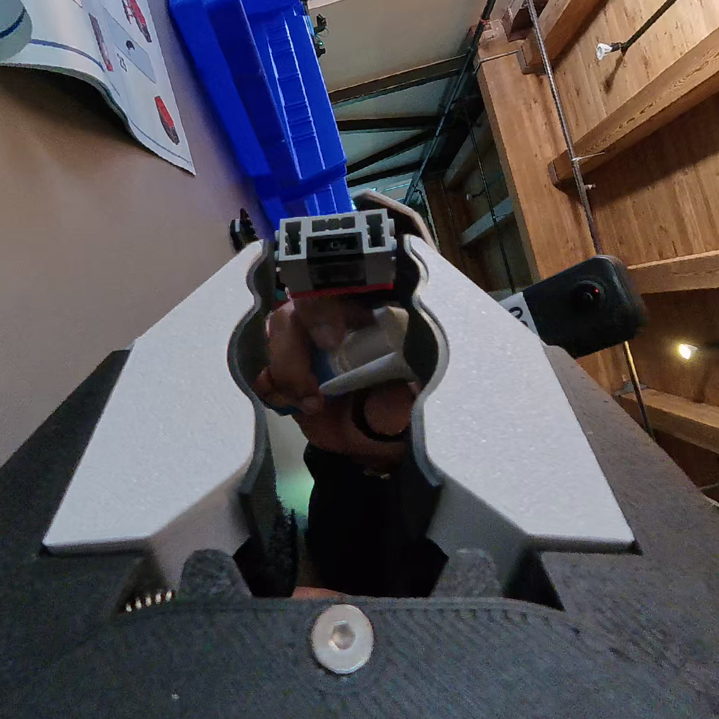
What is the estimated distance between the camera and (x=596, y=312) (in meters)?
0.261

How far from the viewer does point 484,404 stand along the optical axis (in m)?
0.084

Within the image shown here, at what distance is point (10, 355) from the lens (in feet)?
0.376

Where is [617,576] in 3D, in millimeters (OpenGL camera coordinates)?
(30, -24, -64)

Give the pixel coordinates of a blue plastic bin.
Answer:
(239, 2)

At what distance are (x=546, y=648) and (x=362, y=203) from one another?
0.551 feet

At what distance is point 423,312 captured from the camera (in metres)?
0.102

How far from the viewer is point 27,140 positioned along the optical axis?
135 millimetres

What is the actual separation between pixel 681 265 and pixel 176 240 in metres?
4.193

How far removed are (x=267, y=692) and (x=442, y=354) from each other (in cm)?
5.8

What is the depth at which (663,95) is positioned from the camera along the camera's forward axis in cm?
316.7

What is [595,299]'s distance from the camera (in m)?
0.261

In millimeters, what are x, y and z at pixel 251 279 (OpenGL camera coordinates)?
(-24, 20, -111)

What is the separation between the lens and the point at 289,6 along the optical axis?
58.4cm
